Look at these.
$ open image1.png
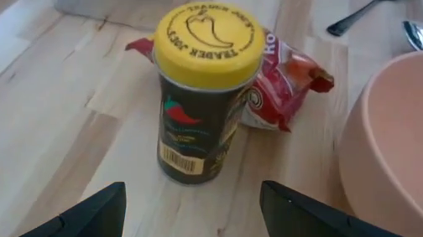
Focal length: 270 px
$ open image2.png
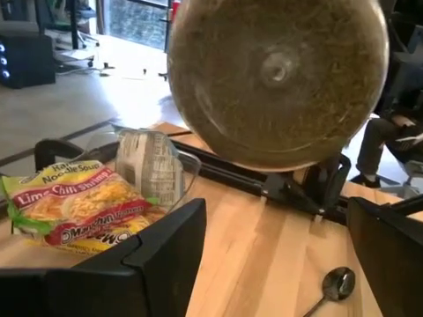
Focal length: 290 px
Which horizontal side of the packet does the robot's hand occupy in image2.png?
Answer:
right
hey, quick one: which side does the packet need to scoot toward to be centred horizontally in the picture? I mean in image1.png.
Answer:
left
